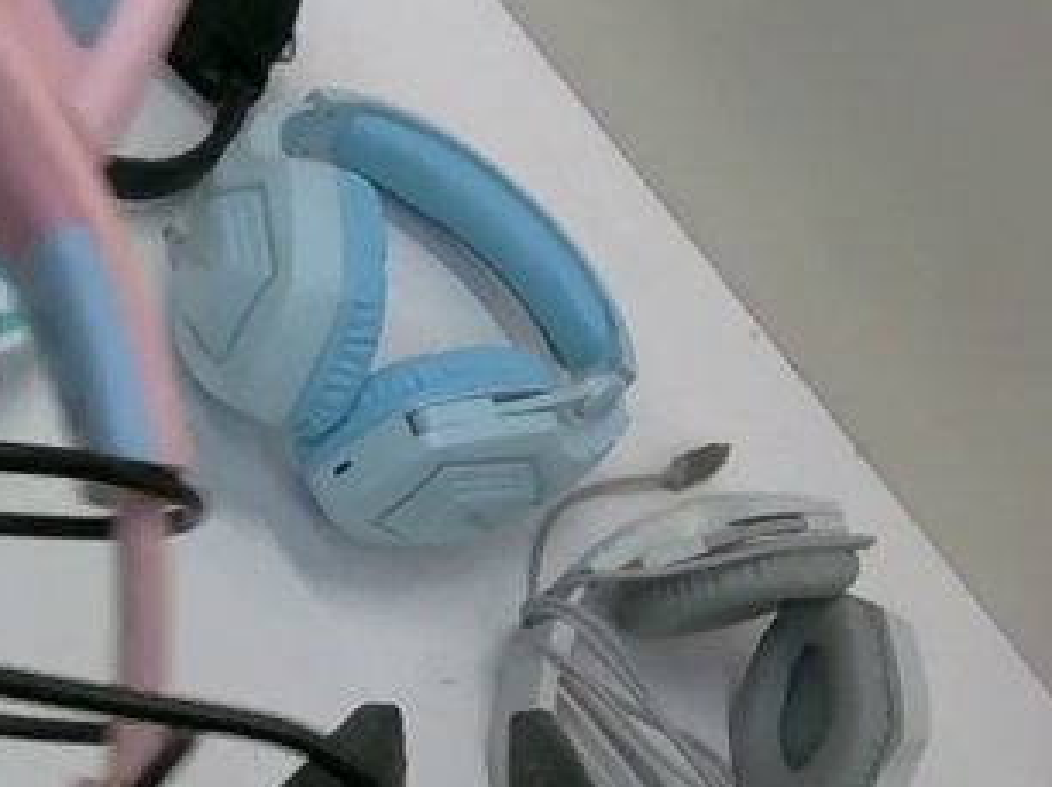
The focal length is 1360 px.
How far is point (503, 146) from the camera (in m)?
0.711
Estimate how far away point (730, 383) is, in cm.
76.2
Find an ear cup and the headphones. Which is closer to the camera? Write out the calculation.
Ear cup: pixel (813, 719), depth ≈ 61.1 cm
Headphones: pixel (424, 451), depth ≈ 48.6 cm
Depths: 48.6 < 61.1
Closer to the camera: headphones
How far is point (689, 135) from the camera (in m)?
0.751
